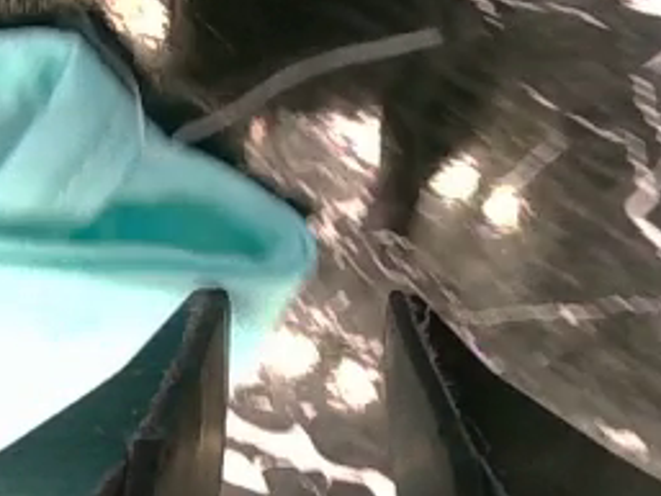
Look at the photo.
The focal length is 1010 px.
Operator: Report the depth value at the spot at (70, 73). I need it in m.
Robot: 0.133 m.
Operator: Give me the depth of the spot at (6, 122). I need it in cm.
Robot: 13.7 cm.
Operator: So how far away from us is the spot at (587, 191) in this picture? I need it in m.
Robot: 0.151 m.
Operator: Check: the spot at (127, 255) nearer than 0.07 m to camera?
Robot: No.
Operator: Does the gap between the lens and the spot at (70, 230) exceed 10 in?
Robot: No.
